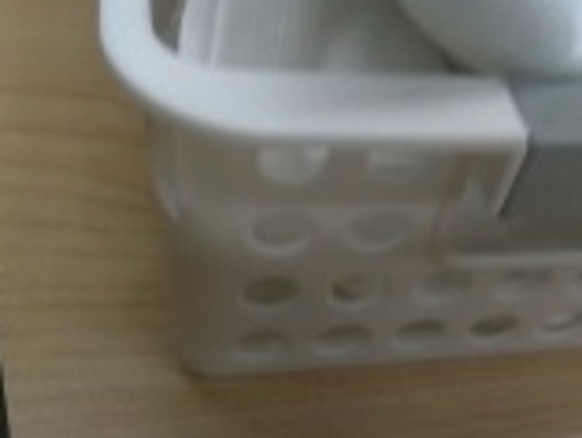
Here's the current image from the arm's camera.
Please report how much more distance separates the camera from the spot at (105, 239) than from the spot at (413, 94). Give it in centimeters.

8.3 centimeters

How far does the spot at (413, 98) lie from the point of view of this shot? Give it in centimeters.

9.1 centimeters

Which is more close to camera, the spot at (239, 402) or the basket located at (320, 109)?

the basket located at (320, 109)

